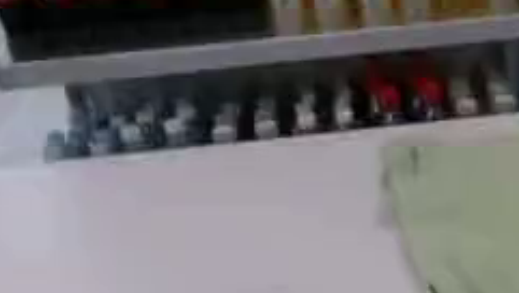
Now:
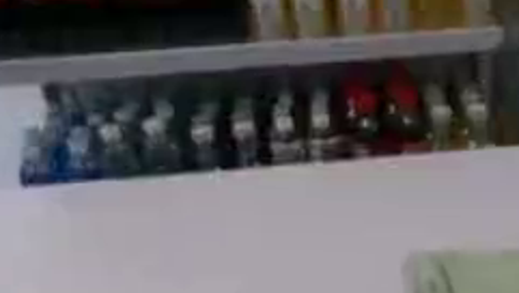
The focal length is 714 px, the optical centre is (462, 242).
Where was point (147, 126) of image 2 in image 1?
[168, 125]
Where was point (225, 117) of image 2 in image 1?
[247, 116]
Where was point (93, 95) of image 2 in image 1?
[116, 99]
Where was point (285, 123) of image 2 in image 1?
[307, 120]
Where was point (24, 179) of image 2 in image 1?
hidden
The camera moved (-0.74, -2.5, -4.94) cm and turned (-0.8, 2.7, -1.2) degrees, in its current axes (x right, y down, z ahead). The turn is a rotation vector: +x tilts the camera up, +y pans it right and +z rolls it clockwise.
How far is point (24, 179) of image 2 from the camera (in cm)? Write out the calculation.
In image 1: hidden, so can't triangulate
Estimated depth ≈ 123.3 cm
